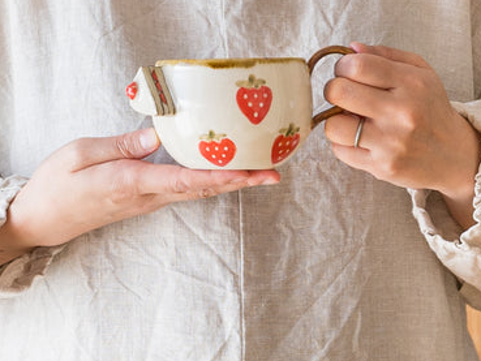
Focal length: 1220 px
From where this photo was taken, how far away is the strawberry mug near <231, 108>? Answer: around 776 mm
